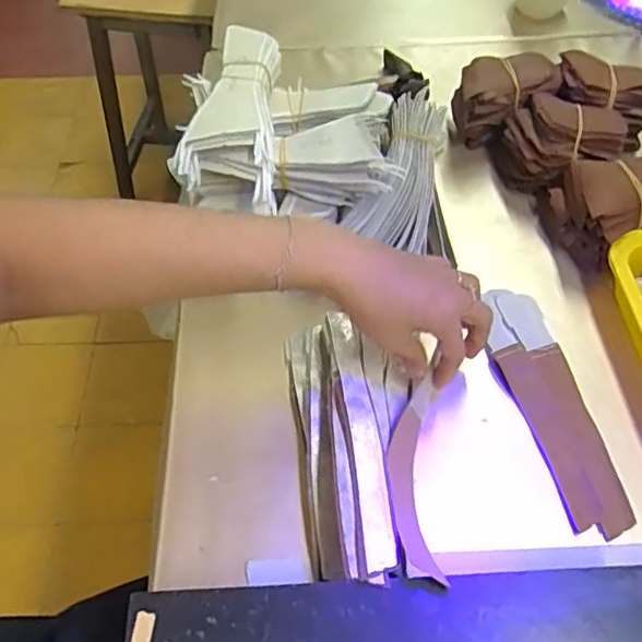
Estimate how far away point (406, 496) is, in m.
0.397
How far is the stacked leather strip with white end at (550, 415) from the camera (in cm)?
46.6
